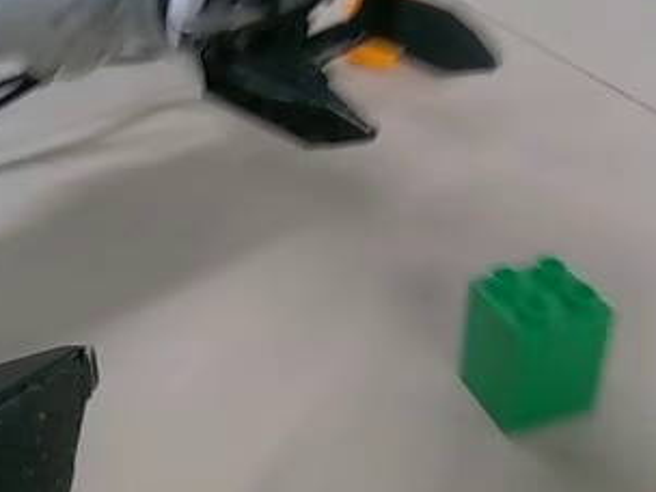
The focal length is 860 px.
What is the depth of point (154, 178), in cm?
37.4
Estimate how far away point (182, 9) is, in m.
0.34
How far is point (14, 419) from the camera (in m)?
0.08
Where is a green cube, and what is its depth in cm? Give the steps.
Position in the image: (540, 326)
Edge pixels: (527, 428), (546, 259)
Size in the image = sqrt((546 - 527)**2 + (428 - 259)**2) = 170 px
Physical size ~ 5.0 cm
Distance from the camera = focal length * physical size / size in the image = 860 * 5.0 / 170 = 25.3 cm
